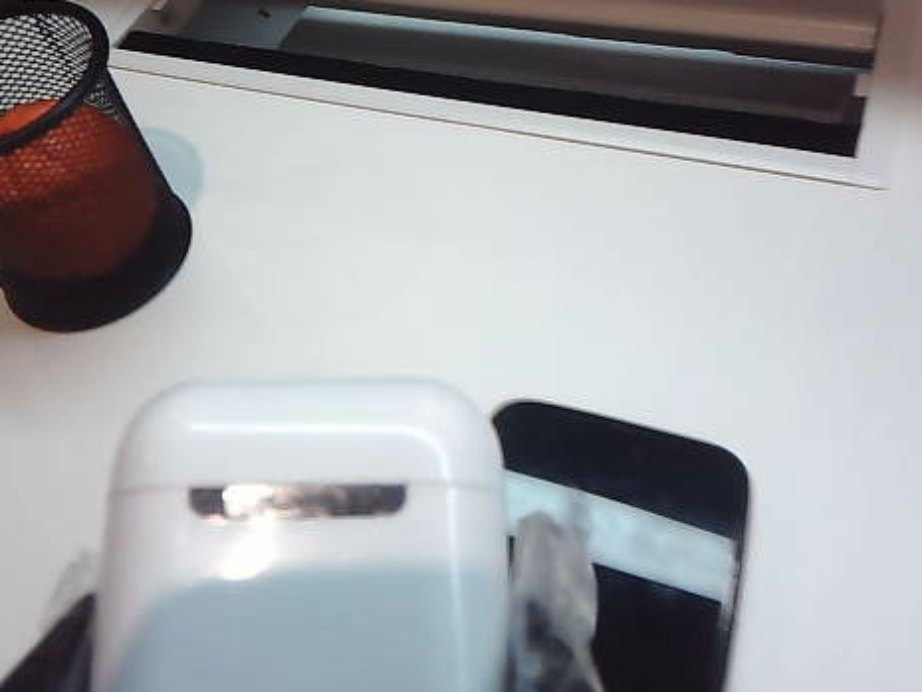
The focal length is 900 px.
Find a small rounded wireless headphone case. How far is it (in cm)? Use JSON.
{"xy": [302, 583], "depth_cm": 8.9}
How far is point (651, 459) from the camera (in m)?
0.27
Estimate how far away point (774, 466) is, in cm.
27.7
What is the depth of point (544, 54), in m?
0.43
